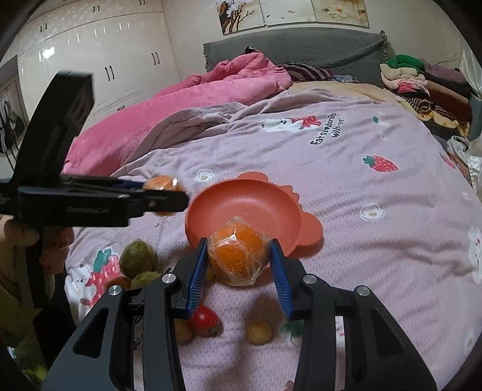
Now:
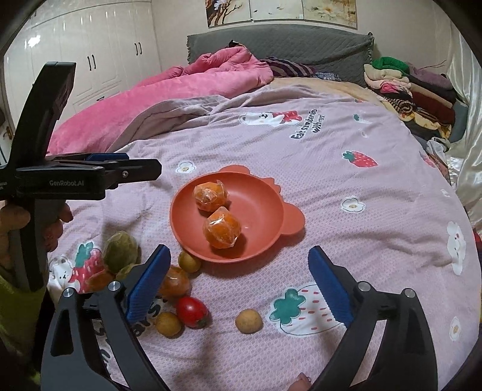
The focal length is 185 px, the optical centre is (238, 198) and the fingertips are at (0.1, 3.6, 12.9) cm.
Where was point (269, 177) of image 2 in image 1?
[287, 185]
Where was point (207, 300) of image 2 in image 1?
[219, 310]
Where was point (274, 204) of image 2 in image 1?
[292, 213]
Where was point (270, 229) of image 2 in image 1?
[287, 239]
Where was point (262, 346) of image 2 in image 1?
[271, 357]
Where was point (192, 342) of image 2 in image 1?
[201, 350]
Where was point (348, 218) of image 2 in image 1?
[367, 227]
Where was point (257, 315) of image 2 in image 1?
[268, 327]
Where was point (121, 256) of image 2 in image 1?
[137, 263]
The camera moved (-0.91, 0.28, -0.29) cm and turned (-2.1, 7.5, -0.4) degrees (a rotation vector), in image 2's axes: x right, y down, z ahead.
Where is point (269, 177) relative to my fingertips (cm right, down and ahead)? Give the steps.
Same point in image 1: (287, 185)
Lens distortion: small
Corrected for the turn = (287, 185) rotated by (2.1, -7.5, 0.4) degrees = (262, 179)
Parallax in x = 262 − 269 = -7 px, too small to triangulate
Depth ≈ 25.4 cm
Right of the camera = (x − centre x) × depth / focal length = (269 − 238) × 25.4 / 185 = 4.3 cm
Down from the camera = (y − centre y) × depth / focal length = (177 − 198) × 25.4 / 185 = -2.9 cm
Offset = (right, down, depth) − fingertips = (4.3, -2.9, 25.4) − (0.1, 3.6, 12.9) = (4.2, -6.5, 12.5) cm
Between the fingers? no
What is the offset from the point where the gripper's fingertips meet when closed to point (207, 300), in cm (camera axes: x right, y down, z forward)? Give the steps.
Same point in image 1: (219, 310)
Lens distortion: too large to triangulate
Depth ≈ 16.0 cm
Right of the camera ≈ -3.1 cm
Down from the camera ≈ 10.0 cm
Offset = (right, down, depth) − fingertips = (-3.1, 10.0, 16.0) − (0.1, 3.6, 12.9) = (-3.2, 6.4, 3.1) cm
Between the fingers? no
